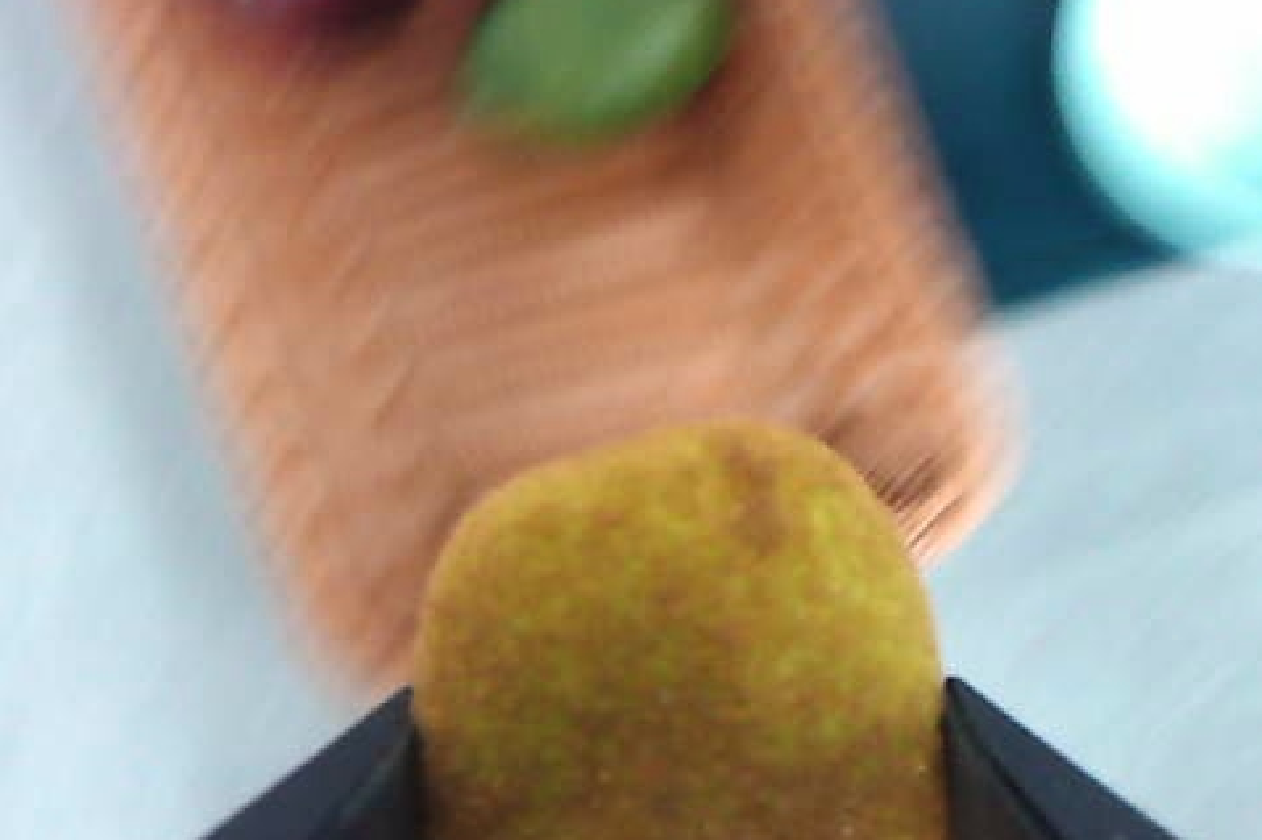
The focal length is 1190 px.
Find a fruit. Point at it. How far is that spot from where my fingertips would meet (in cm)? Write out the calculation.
Where the fingertips would meet: at (696, 717), depth ≈ 12.3 cm
Fruit: at (675, 743), depth ≈ 10.8 cm
Forward = object depth - fingertip depth = 10.8 - 12.3 = -1.5 cm
Right of the fingertips ≈ -0.2 cm
Down from the fingertips ≈ -0.1 cm
Distance = √(forward² + right² + down²) = √((-1.5)² + (-0.2)² + (-0.1)²) = 1.5 cm
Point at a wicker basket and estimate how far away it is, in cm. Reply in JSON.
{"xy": [533, 298], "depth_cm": 36.9}
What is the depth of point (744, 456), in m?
0.123
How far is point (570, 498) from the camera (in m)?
0.119
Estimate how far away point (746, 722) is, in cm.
10.9
